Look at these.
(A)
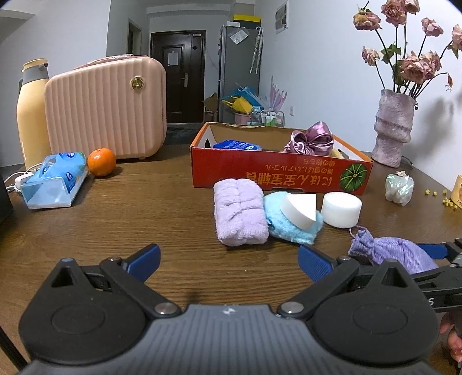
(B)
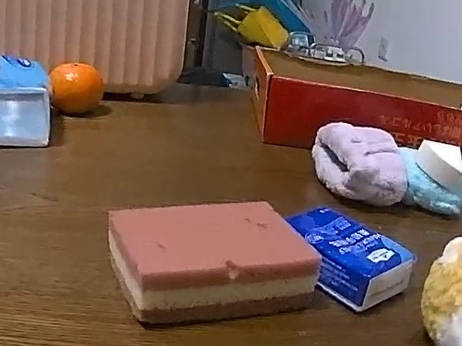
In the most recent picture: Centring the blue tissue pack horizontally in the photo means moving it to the left.
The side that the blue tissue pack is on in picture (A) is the left.
